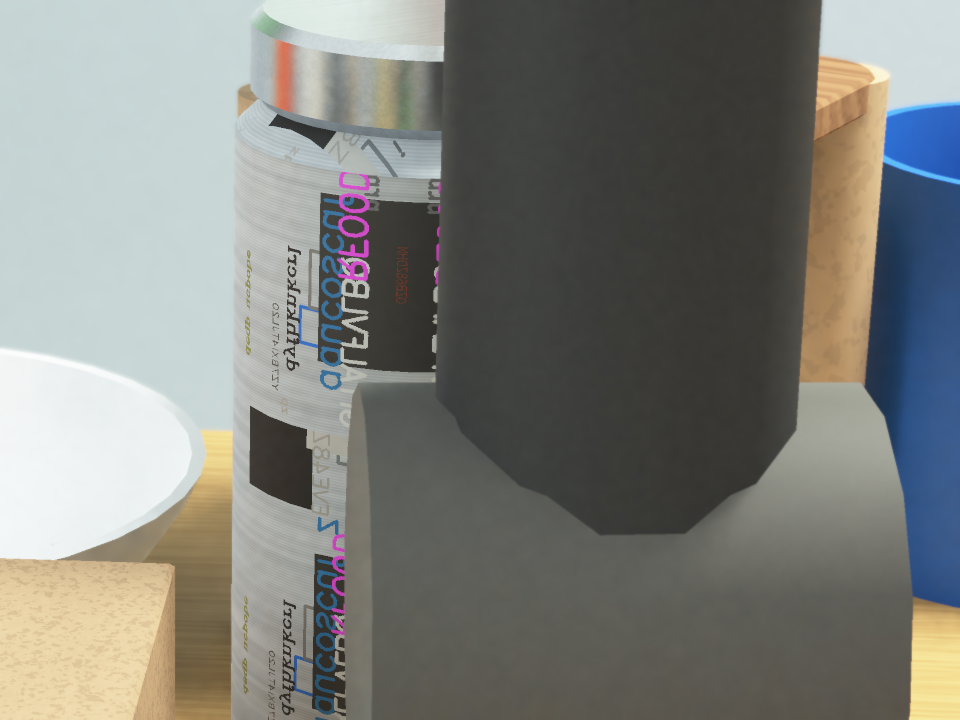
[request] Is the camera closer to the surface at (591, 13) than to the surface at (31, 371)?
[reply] yes
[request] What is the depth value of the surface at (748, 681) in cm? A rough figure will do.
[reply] 35cm
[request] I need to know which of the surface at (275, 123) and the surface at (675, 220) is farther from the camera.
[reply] the surface at (275, 123)
